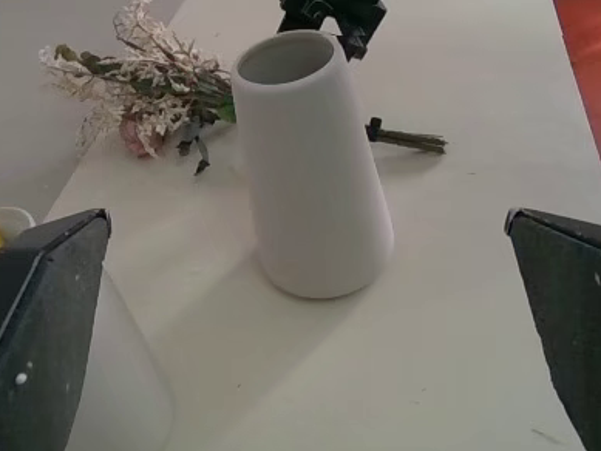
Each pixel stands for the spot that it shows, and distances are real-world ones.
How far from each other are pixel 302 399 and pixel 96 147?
0.304 m

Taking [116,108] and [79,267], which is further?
[116,108]

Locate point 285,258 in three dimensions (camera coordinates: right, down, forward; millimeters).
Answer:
(-9, 18, 332)

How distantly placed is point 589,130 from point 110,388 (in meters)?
0.340

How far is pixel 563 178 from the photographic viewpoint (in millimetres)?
387

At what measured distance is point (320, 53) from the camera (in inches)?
11.72

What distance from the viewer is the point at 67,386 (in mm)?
81

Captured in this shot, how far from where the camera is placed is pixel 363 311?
34.1 centimetres

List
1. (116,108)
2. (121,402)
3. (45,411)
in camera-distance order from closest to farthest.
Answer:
(45,411), (121,402), (116,108)

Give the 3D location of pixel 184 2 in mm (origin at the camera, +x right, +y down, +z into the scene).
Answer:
(-137, -266, 701)

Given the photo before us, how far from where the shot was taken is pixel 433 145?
419mm

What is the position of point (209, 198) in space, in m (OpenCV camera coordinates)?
(-0.065, -0.020, 0.434)

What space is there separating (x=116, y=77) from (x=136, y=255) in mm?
149

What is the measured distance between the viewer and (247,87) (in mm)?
272

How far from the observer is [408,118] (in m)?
0.459

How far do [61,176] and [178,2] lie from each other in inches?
12.53

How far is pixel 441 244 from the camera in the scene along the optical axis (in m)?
0.365

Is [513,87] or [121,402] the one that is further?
[513,87]

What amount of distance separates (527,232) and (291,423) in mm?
228

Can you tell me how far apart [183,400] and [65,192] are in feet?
0.746

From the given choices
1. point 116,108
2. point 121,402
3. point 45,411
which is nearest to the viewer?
point 45,411

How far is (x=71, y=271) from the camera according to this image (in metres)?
0.083

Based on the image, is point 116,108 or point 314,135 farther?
point 116,108
